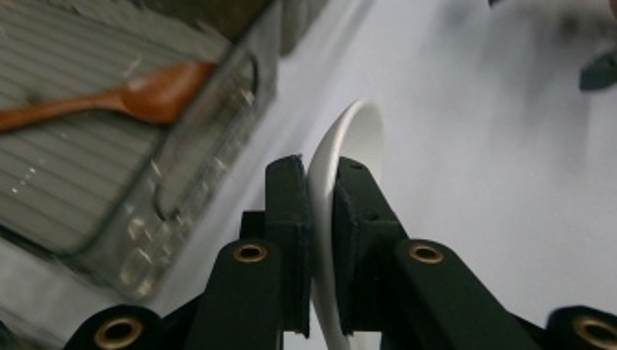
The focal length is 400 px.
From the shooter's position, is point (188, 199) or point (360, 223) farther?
point (188, 199)

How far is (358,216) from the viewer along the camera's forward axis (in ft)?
0.25

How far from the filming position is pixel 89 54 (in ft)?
0.81

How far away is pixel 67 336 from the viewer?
16.8cm

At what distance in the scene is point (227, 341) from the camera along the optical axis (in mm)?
51

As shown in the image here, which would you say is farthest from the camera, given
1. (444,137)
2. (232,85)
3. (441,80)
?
(441,80)

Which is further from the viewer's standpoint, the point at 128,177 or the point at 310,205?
the point at 128,177

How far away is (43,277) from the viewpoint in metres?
0.18

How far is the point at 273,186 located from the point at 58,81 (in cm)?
21.6

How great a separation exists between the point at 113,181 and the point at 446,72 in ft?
0.72

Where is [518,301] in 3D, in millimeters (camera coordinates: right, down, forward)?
(100, 60, 200)

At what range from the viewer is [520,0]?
12.51 inches

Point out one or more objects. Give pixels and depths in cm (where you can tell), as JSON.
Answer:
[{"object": "white spoon", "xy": [354, 129]}, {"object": "brown wooden spoon", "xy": [72, 107], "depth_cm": 21.9}]

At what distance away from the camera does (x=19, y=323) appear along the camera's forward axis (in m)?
0.17

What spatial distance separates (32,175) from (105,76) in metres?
0.08

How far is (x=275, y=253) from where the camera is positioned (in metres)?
0.07

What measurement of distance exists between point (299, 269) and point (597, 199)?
0.23m

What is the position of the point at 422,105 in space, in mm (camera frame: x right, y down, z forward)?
(71, -44, 256)
